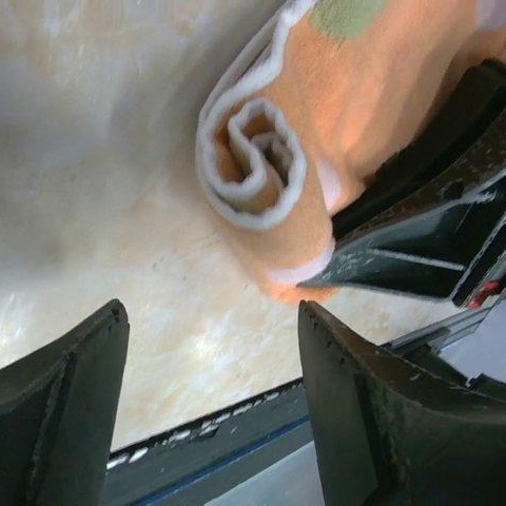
how far from the orange towel at (x=339, y=79) are the gripper tips right now
Give it in meters. -> I'd put it at 0.100 meters.
